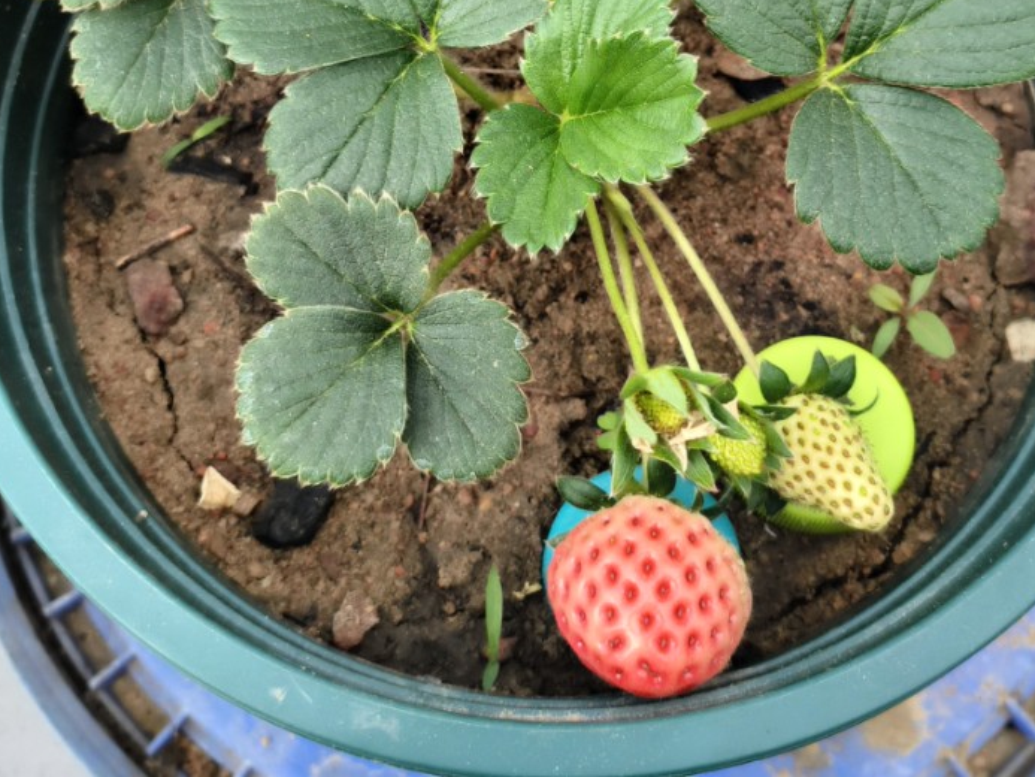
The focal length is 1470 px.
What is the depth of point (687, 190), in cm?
27.0
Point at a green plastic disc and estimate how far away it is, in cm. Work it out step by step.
Location: (871, 422)
Endpoints: (811, 336), (895, 493)
Apparent span = √((895 - 811)² + (493 - 336)²) = 178 px
Actual span ≈ 3.0 cm
Distance = focal length · actual span / apparent span = 1470 · 3.0 / 178 = 24.8 cm
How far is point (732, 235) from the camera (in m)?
0.269
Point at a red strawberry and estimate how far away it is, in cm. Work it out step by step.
Location: (650, 596)
Endpoints: (571, 531), (728, 662)
Apparent span = √((728 - 571)² + (662 - 531)²) = 204 px
Actual span ≈ 2.9 cm
Distance = focal length · actual span / apparent span = 1470 · 2.9 / 204 = 20.9 cm
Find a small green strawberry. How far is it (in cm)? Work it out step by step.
Location: (831, 465)
Endpoints: (786, 398), (875, 531)
Apparent span = √((875 - 786)² + (531 - 398)²) = 160 px
Actual span ≈ 2.4 cm
Distance = focal length · actual span / apparent span = 1470 · 2.4 / 160 = 22.1 cm
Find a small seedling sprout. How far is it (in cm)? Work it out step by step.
Location: (910, 319)
Endpoints: (872, 284), (952, 357)
Apparent span = √((952 - 872)² + (357 - 284)²) = 108 px
Actual span ≈ 1.9 cm
Distance = focal length · actual span / apparent span = 1470 · 1.9 / 108 = 25.9 cm
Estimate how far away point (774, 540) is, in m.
0.255
